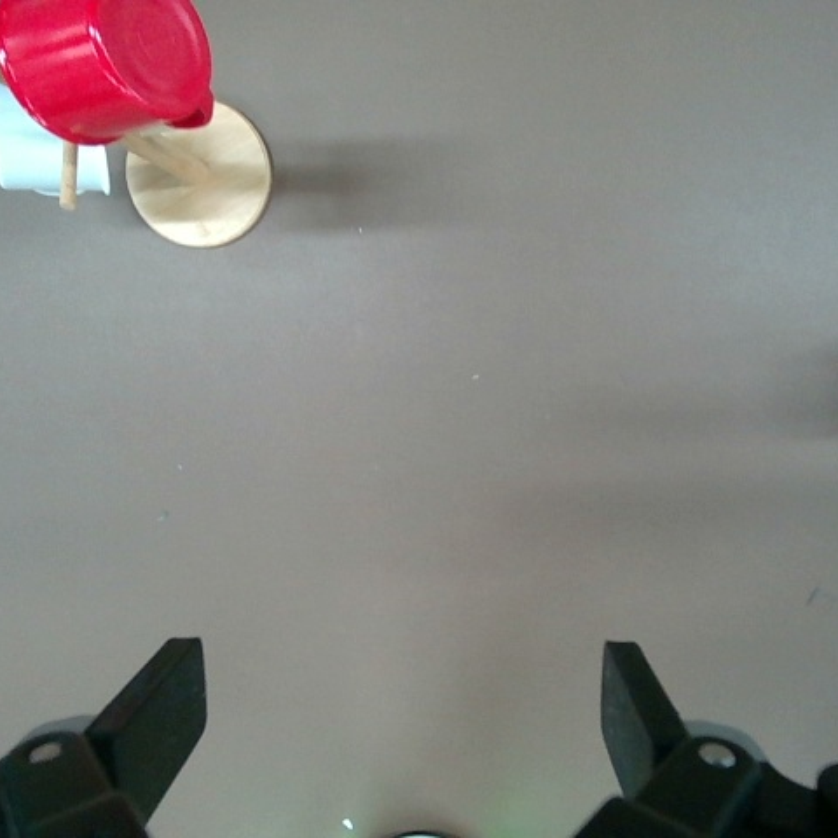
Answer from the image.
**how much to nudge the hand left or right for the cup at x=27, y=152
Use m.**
left by 0.254 metres

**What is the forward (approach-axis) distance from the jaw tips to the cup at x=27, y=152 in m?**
~0.278 metres

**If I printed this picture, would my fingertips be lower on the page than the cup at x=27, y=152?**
yes

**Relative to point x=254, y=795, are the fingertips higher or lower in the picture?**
higher

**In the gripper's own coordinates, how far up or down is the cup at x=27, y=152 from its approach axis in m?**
up by 0.211 metres

